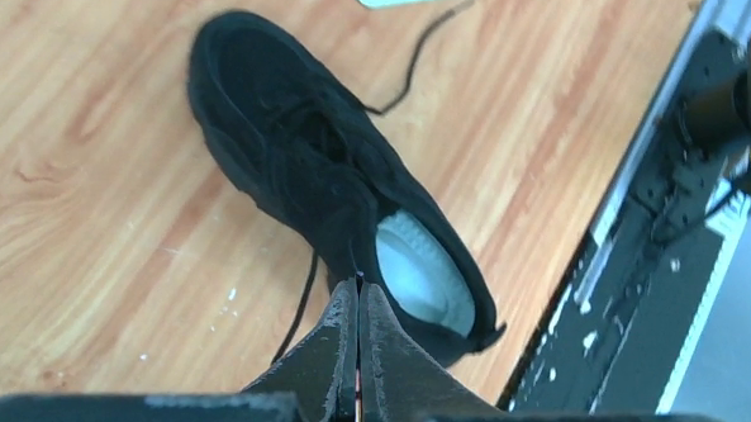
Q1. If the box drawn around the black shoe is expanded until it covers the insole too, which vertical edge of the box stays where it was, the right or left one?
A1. left

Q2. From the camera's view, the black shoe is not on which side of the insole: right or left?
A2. right

